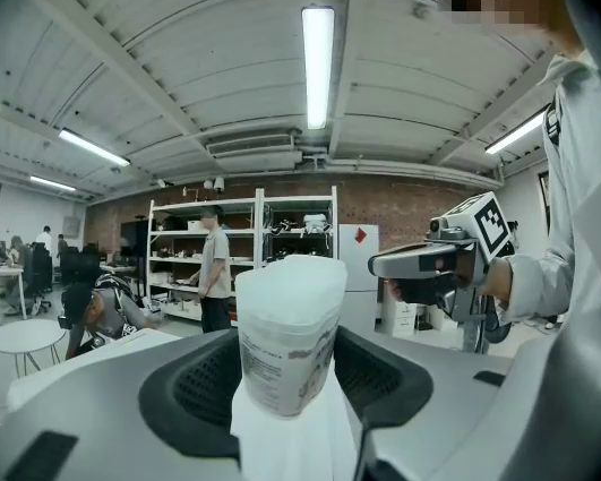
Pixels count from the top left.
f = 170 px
the spot at pixel (426, 222) depth (from camera) (metres) ... 3.20
the spot at pixel (213, 195) range from camera (metres) ... 2.96
distant one of the spot at pixel (245, 117), the spot at pixel (162, 151) ... spot at pixel (162, 151)
the spot at pixel (402, 197) depth from viewpoint (metres) ... 3.27
the spot at pixel (232, 212) depth (from camera) (metres) ... 3.20
the spot at pixel (131, 208) range from camera (metres) ... 3.62
